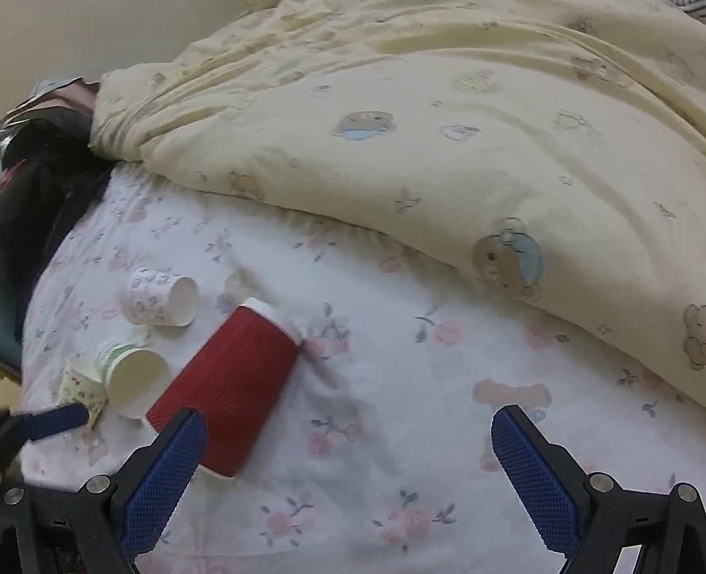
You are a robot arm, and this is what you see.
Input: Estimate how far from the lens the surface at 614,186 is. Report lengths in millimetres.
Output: 185 millimetres
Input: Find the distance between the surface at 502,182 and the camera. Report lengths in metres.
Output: 0.217 metres
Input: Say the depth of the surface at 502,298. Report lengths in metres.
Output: 0.244 metres
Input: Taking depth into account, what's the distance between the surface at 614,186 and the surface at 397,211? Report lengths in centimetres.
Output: 16.2 centimetres
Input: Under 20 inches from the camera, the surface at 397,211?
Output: yes
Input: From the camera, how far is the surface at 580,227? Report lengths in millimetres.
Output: 183 millimetres
